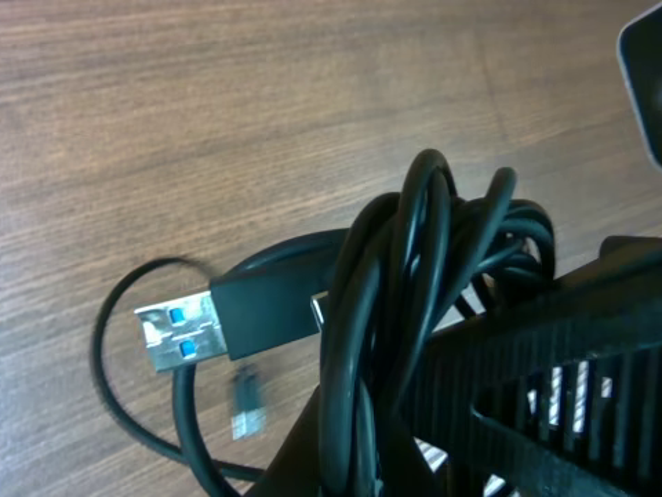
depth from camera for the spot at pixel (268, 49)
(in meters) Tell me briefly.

Maybe 0.283 m.

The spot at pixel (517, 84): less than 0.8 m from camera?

Yes

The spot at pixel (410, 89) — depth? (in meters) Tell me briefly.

0.316 m.

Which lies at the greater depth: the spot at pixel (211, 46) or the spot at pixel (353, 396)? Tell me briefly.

The spot at pixel (211, 46), I'd say.

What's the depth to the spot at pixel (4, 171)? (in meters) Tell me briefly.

Maybe 0.226 m.

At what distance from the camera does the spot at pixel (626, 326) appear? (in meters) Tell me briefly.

Close to 0.078 m.

